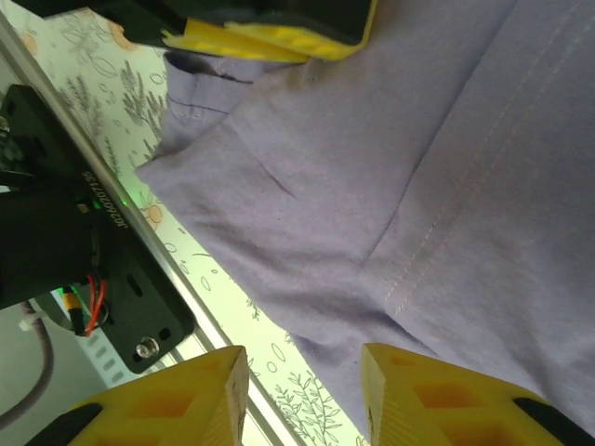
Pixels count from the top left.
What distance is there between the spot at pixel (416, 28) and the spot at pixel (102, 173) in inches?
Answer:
Approximately 7.7 inches
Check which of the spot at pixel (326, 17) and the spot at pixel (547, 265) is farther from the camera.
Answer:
The spot at pixel (547, 265)
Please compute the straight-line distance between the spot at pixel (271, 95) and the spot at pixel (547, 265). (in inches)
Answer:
Approximately 4.9 inches
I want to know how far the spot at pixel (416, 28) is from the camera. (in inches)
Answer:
Approximately 5.2 inches
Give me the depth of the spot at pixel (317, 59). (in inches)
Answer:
Approximately 5.6 inches
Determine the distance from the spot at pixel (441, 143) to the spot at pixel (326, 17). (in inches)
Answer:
Approximately 2.9 inches
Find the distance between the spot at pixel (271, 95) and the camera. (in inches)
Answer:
Approximately 6.0 inches
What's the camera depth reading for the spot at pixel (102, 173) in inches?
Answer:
Approximately 8.9 inches
